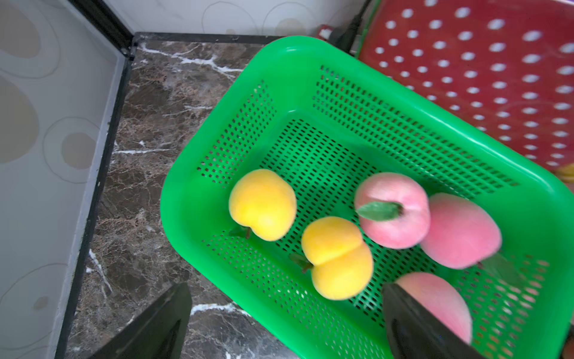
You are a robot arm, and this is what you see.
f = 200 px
sideways move to the green basket at (311, 117) = 0.042 meters right.
the green basket at (311, 117) axial distance ahead of gripper = 0.254 meters.
finger-to-leaf at (375, 211) gap = 0.154 meters.
